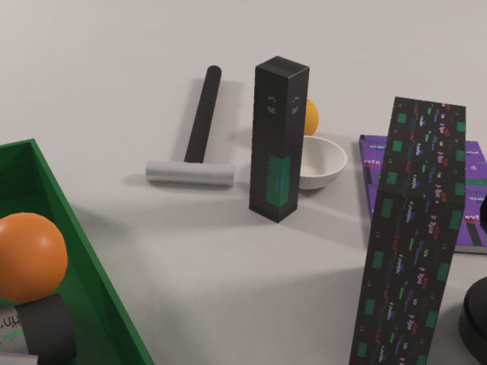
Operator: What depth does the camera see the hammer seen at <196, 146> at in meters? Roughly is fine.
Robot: The depth of the hammer seen at <196, 146> is 0.94 meters.
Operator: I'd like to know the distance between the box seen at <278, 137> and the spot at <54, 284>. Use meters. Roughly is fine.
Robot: The distance of the box seen at <278, 137> from the spot at <54, 284> is about 0.29 meters.
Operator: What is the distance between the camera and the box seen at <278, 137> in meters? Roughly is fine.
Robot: In camera coordinates, the box seen at <278, 137> has a depth of 0.79 meters.
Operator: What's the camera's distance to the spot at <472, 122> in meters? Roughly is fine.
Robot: In camera coordinates, the spot at <472, 122> has a depth of 1.07 meters.
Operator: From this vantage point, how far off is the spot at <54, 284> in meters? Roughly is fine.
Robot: The distance between the lens and the spot at <54, 284> is 0.63 meters.
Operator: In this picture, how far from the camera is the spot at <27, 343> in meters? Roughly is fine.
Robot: The photo places the spot at <27, 343> at a depth of 0.61 meters.
